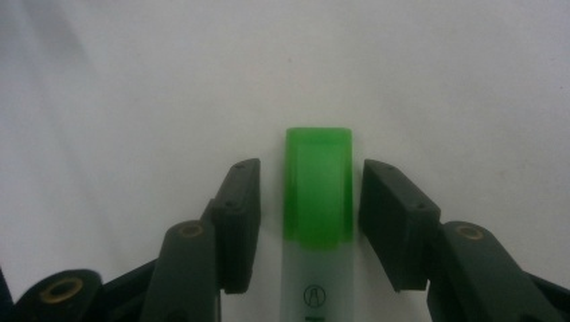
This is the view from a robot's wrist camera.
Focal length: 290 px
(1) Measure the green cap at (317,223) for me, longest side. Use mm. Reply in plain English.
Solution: Measured end to end, the green cap at (317,223) is approximately 40 millimeters.
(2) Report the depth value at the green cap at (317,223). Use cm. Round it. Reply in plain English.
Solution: In this image, the depth of the green cap at (317,223) is roughly 10 centimeters.
